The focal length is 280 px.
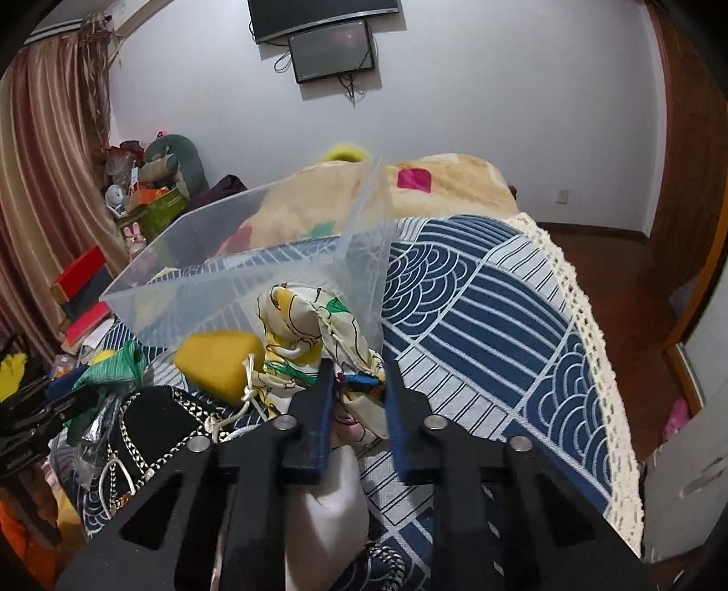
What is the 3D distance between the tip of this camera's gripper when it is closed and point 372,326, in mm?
34

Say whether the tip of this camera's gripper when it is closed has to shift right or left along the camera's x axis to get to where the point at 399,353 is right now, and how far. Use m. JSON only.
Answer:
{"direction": "right", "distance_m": 0.025}

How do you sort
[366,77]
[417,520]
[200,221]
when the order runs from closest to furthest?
[417,520] → [200,221] → [366,77]

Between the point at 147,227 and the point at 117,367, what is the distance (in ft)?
5.10

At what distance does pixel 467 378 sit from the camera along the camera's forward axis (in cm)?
13.3

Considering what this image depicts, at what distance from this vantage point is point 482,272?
6.80 inches

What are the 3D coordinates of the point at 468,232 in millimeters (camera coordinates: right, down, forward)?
(90, -55, 207)

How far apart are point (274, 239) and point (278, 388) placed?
22.2 centimetres

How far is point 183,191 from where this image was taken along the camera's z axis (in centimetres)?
138.9

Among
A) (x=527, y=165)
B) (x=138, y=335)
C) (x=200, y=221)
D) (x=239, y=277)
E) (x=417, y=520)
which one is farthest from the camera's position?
(x=527, y=165)

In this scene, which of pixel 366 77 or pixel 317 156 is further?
pixel 317 156

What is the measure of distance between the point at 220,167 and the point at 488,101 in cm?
159.4

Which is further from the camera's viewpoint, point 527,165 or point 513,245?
point 527,165

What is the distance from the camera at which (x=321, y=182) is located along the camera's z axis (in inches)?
9.94

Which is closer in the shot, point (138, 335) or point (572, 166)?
point (138, 335)

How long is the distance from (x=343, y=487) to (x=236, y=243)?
0.31 m

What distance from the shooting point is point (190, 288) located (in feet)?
0.47

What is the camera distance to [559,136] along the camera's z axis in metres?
1.04

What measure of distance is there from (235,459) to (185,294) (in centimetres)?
12.1

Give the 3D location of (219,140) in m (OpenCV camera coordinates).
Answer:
(-0.820, -0.981, 1.362)

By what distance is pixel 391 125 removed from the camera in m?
1.24

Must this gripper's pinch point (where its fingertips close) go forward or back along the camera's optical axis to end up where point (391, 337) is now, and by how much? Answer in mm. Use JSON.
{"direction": "forward", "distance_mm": 43}

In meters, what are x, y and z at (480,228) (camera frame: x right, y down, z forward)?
(0.104, -0.061, 0.211)

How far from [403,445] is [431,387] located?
0.07 metres

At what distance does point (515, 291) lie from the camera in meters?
0.15

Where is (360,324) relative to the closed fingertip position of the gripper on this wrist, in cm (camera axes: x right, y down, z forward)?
(0.2, -2.6, 0.5)

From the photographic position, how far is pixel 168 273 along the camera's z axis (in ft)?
0.90
